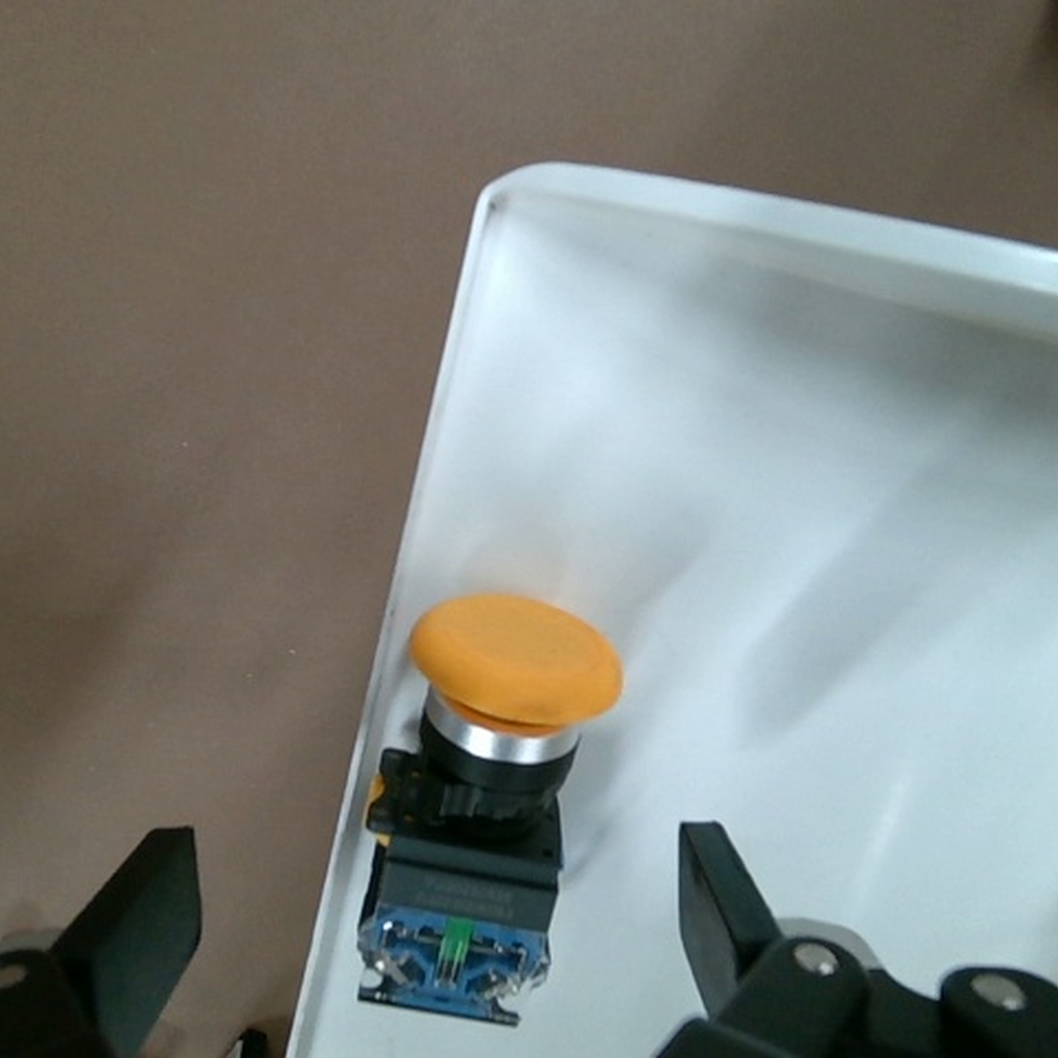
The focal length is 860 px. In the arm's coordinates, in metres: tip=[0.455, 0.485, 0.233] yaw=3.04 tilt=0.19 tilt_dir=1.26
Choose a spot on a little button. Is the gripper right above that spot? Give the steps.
Little button: at (486, 792)
Spot straight below the gripper: (438, 842)
Error right in the image ≈ 0.009 m
Error up in the image ≈ 0.016 m
Image right, in the arm's axes = (cos(yaw), sin(yaw)) = (cos(3.04), sin(3.04)) = (-0.995, 0.101)
Image up, in the arm's axes = (-sin(yaw), cos(yaw)) = (-0.101, -0.995)
Move = error right * image right + error up * image up = 0.009 * (-0.995, 0.101) + 0.016 * (-0.101, -0.995) = (-0.011, -0.015) m
Target = tip + move = (0.455, 0.485) + (-0.011, -0.015) = (0.444, 0.470) m
Distance to move = sqrt((-0.011)^2 + (-0.015)^2) = 0.019 m
Lined up (within 0.02 m)? 0.019 < 0.02, so yes
